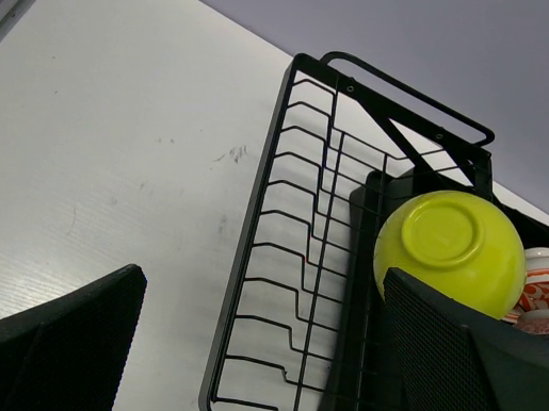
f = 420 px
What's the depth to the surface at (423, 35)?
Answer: The surface at (423, 35) sits about 18.6 inches away.
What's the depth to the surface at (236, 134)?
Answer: The surface at (236, 134) sits about 18.6 inches away.
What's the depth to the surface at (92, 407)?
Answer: The surface at (92, 407) sits about 4.2 inches away.
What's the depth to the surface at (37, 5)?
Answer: The surface at (37, 5) sits about 16.9 inches away.
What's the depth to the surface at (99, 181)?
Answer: The surface at (99, 181) sits about 15.4 inches away.
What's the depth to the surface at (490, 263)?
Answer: The surface at (490, 263) sits about 10.6 inches away.
